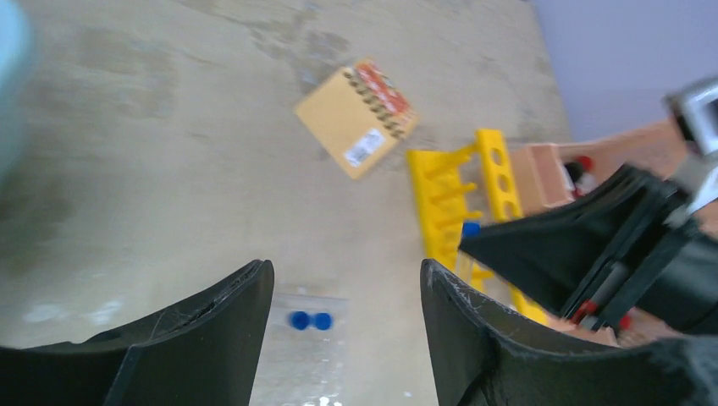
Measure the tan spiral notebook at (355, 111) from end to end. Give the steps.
Physical size ~ 10.4 cm
Opposite edges: (328, 79), (388, 150)
Apparent size = sqrt((388 - 328)**2 + (150 - 79)**2) = 93 px
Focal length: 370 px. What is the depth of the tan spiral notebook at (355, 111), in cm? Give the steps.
Distance from the camera = focal length * physical size / apparent size = 370 * 10.4 / 93 = 41.4 cm
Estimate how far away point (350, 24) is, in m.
0.470
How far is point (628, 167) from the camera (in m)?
0.223
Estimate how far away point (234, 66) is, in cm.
36.9
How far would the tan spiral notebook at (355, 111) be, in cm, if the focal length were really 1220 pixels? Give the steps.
Distance from the camera = focal length * physical size / apparent size = 1220 * 10.4 / 93 = 136.4 cm
